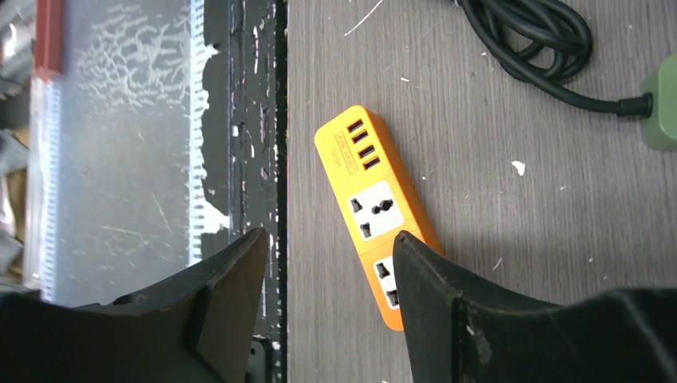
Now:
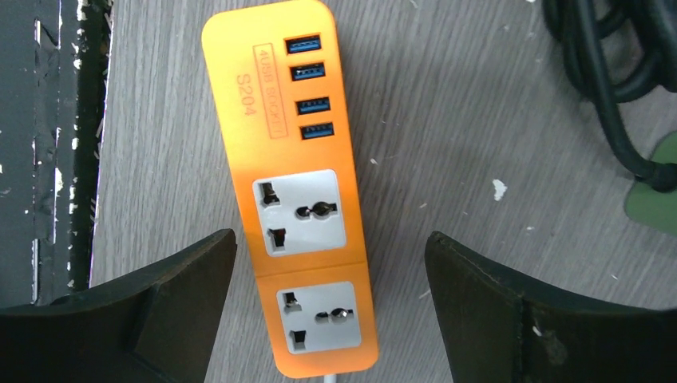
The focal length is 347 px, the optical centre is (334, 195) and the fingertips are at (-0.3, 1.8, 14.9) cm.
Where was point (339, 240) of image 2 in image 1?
[399, 221]
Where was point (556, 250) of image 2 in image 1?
[600, 200]
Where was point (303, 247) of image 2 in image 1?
[380, 231]
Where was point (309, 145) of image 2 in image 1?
[369, 171]
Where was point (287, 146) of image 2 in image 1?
[359, 175]
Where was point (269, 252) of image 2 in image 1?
[363, 239]
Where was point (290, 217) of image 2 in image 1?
[370, 214]
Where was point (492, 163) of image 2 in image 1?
[505, 152]
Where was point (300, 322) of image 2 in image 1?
[391, 284]
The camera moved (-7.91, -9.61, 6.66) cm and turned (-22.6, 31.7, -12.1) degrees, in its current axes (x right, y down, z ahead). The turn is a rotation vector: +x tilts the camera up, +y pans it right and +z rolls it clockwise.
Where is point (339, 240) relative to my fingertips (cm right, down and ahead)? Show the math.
Match in image 1: (399, 221)
Lens distortion: small
With the camera's turn undone = (399, 221) rotated by (22.6, -31.7, 12.1) degrees = (206, 67)
Disparity in y = 67 - 240 = -173 px
Pixels from centre = 67 - 195 = -128 px
Depth = (focal length * move down - pixels from centre * move ahead) / disparity = (347 * (-9.61) - (-128) * 6.66) / (-173) = (-3334.67 - (-852.48)) / (-173) = -2482.19 / (-173) = 14.3 cm
Right of the camera = (x - centre x) * depth / focal length = (339 - 334) * 14.3 / 347 = 0.2 cm
Down from the camera = (y - centre y) * depth / focal length = (240 - 195) * 14.3 / 347 = 1.9 cm
Offset = (right, down, depth) - fingertips = (0.2, 1.9, 14.3) - (-0.3, 1.8, 14.9) = (0.5, 0.1, -0.6) cm
Is that point where the fingertips would close? yes
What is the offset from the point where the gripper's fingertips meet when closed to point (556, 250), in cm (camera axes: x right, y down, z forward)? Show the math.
Match in image 1: (600, 200)
Lens distortion: small
With the camera's turn undone = (600, 200) rotated by (22.6, -31.7, 12.1) degrees = (382, 98)
Disparity in x = 382 - 556 = -174 px
Pixels from centre = 382 - 334 = 48 px
Depth = (focal length * move right - pixels from centre * move ahead) / disparity = (347 * (-7.91) - 48 * 6.66) / (-174) = (-2744.77 - 319.68) / (-174) = -3064.45 / (-174) = 17.6 cm
Right of the camera = (x - centre x) * depth / focal length = (556 - 334) * 17.6 / 347 = 11.3 cm
Down from the camera = (y - centre y) * depth / focal length = (250 - 195) * 17.6 / 347 = 2.8 cm
Offset = (right, down, depth) - fingertips = (11.3, 2.8, 17.6) - (-0.3, 1.8, 14.9) = (11.6, 1.0, 2.7) cm
Is that point where the fingertips would close? no
